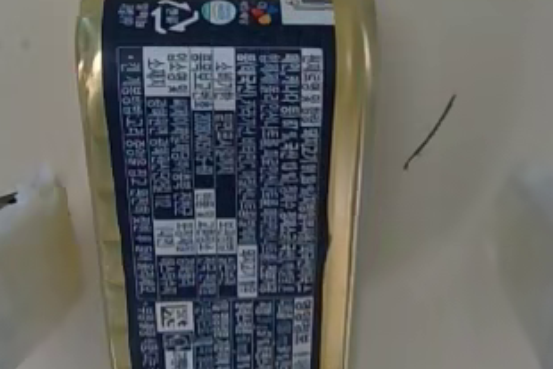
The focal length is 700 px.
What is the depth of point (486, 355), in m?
0.24
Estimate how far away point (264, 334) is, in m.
0.15
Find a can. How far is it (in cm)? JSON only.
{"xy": [227, 81], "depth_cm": 12.2}
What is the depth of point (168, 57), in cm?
11.9
